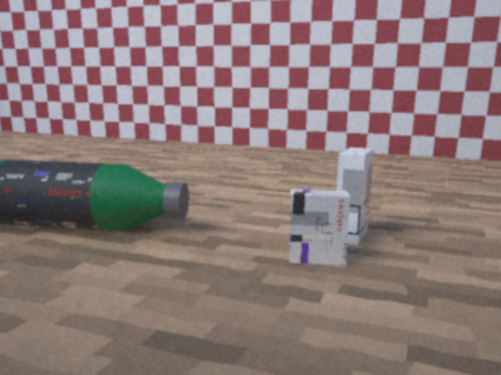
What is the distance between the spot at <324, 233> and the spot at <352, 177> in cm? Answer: 6.1 cm
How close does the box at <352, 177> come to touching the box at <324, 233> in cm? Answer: 3.1 cm
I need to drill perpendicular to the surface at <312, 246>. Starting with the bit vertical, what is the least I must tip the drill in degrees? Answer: 90°
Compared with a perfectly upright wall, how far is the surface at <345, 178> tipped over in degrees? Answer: 0°
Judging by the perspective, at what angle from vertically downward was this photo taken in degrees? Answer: 78°
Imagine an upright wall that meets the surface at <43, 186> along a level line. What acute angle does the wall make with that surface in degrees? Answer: 26°
